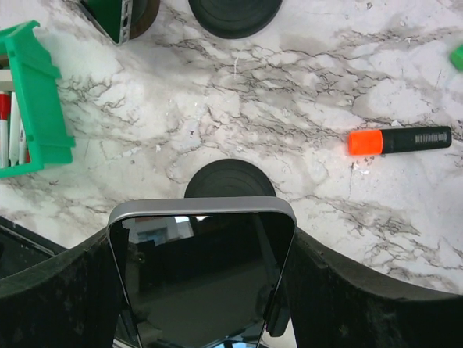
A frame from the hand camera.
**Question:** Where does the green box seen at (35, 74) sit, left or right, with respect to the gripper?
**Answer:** Left, I think.

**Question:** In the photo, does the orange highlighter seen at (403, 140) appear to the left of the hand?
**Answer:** no

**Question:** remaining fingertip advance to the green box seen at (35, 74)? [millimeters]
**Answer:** Close to 247 millimeters.

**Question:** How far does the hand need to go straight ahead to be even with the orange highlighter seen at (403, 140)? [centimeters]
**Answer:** 17.2 centimeters forward.

